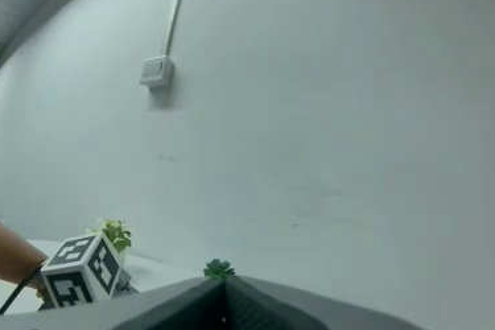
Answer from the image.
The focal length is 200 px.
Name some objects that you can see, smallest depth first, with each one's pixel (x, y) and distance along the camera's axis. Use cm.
- small green succulent: [215, 268]; 41.8 cm
- green potted plant: [118, 232]; 43.4 cm
- white wall socket box: [157, 71]; 54.1 cm

